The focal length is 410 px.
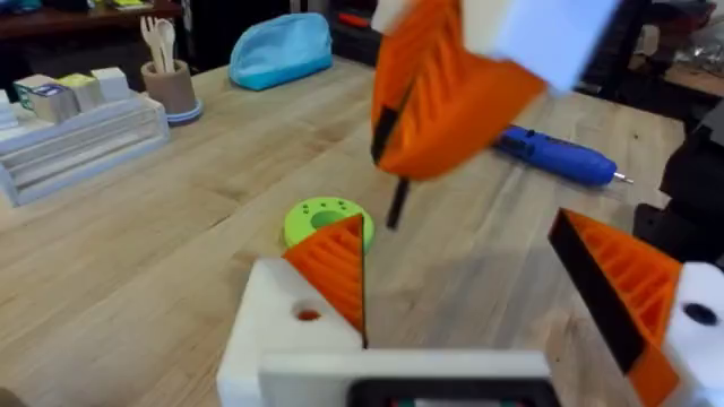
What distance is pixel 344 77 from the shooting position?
30.38 inches

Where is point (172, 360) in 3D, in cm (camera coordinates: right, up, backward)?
(-13.5, -11.1, -29.8)

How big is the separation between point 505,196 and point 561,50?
1.420 ft

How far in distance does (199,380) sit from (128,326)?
0.252 ft

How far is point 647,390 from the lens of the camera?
0.110m

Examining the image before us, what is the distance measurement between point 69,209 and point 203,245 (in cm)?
14.7

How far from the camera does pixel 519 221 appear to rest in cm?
47.7

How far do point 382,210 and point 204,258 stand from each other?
0.639 feet

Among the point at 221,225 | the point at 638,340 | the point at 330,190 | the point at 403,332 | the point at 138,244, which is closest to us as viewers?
the point at 638,340

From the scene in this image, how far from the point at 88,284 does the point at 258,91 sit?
431mm

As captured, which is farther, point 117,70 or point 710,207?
point 117,70

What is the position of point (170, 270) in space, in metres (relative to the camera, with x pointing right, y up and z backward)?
(-0.167, -0.056, -0.364)

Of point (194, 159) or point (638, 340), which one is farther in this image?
point (194, 159)

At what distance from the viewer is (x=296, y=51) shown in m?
0.721

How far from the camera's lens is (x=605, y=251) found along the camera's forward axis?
0.141 metres

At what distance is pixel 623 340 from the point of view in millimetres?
122

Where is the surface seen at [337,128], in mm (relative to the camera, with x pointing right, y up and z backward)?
(-31, 117, -609)

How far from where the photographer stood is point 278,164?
51.8 cm

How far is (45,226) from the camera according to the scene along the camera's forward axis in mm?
391

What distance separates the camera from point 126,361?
29.4 centimetres

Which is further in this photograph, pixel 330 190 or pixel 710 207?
pixel 330 190

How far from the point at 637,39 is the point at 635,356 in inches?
73.78

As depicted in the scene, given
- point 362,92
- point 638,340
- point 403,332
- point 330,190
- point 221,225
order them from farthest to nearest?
point 362,92
point 330,190
point 221,225
point 403,332
point 638,340
